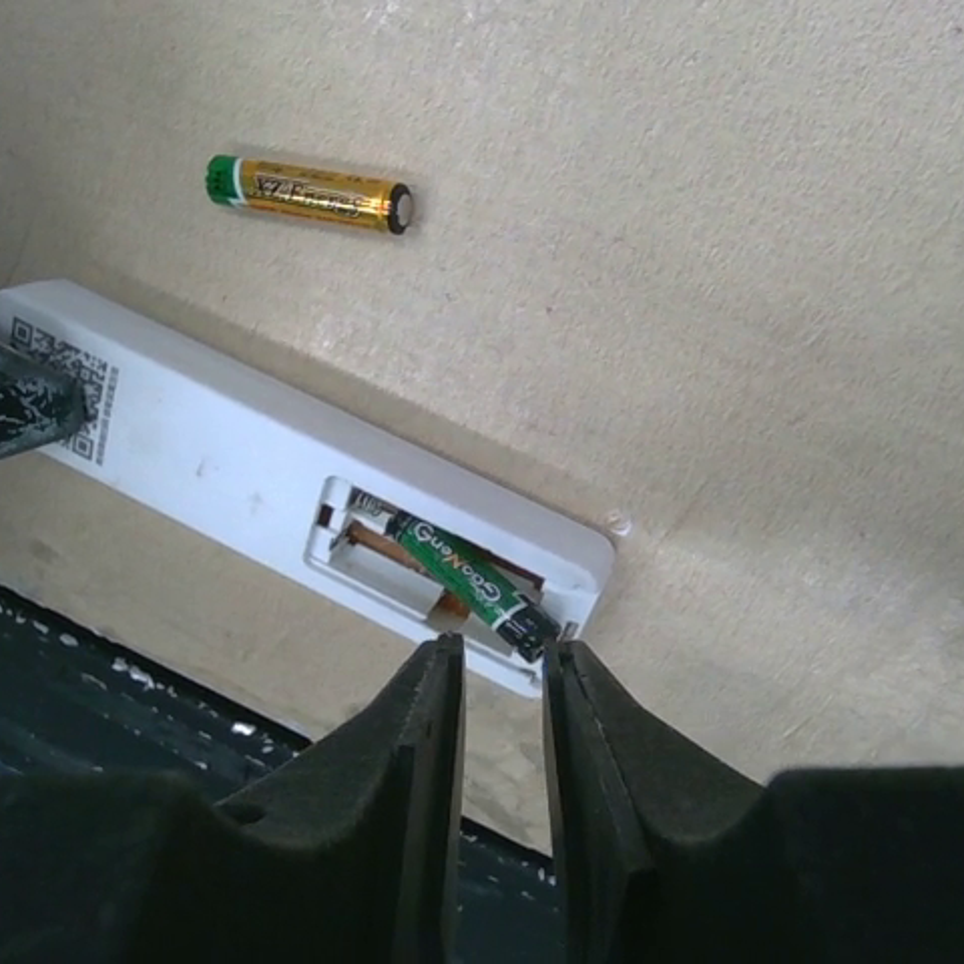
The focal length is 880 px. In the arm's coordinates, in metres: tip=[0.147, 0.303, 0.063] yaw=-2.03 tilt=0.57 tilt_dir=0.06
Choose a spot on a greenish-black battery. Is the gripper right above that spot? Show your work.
Greenish-black battery: at (444, 553)
Spot straight below the gripper: (553, 577)
Offset right in the image: about -0.023 m
Offset up in the image: about 0.003 m
Image right, in the arm's axes = (cos(yaw), sin(yaw)) = (cos(-2.03), sin(-2.03)) = (-0.443, -0.896)
Image up, in the arm's axes = (-sin(yaw), cos(yaw)) = (0.896, -0.443)
Move = offset right * image right + offset up * image up = -0.023 * (-0.443, -0.896) + 0.003 * (0.896, -0.443) = (0.013, 0.019) m
New position = tip + move = (0.147, 0.303) + (0.013, 0.019) = (0.160, 0.322) m
Length of the move = sqrt(0.013^2 + 0.019^2) = 0.023 m
Lined up (within 0.02 m)? 0.023 >= 0.02, so no
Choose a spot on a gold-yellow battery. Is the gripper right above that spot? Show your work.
Gold-yellow battery: at (326, 195)
Spot straight below the gripper: (553, 577)
Offset right in the image: about -0.051 m
Offset up in the image: about 0.073 m
Image right, in the arm's axes = (cos(yaw), sin(yaw)) = (cos(-2.03), sin(-2.03)) = (-0.443, -0.896)
Image up, in the arm's axes = (-sin(yaw), cos(yaw)) = (0.896, -0.443)
Move = offset right * image right + offset up * image up = -0.051 * (-0.443, -0.896) + 0.073 * (0.896, -0.443) = (0.088, 0.013) m
New position = tip + move = (0.147, 0.303) + (0.088, 0.013) = (0.235, 0.316) m
Length of the move = sqrt(0.088^2 + 0.013^2) = 0.089 m
Lined up (within 0.02 m)? 0.089 >= 0.02, so no
